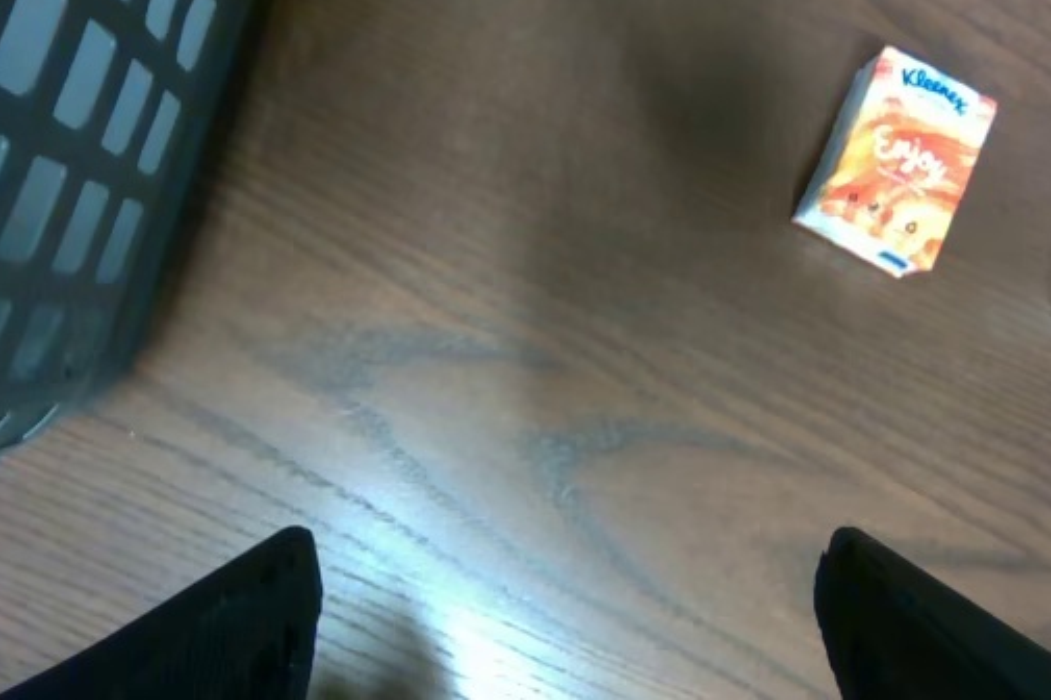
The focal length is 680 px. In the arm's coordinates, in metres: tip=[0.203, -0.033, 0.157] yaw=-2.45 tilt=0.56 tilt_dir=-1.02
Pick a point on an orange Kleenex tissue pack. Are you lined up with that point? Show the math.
Orange Kleenex tissue pack: pixel (885, 190)
Spot straight below the gripper: (523, 455)
Error right in the image ≈ 0.131 m
Error up in the image ≈ 0.100 m
Image right, in the arm's axes = (cos(yaw), sin(yaw)) = (cos(-2.45), sin(-2.45)) = (-0.770, -0.638)
Image up, in the arm's axes = (-sin(yaw), cos(yaw)) = (0.638, -0.770)
Move = error right · image right + error up · image up = 0.131 · (-0.770, -0.638) + 0.100 · (0.638, -0.770) = (-0.037, -0.161) m
Goal = tip + move = (0.203, -0.033) + (-0.037, -0.161) = (0.166, -0.194) m
Length of the move = √((-0.037)² + (-0.161)²) = 0.165 m
Lined up (within 0.02 m)? 0.165 ≥ 0.02, so no
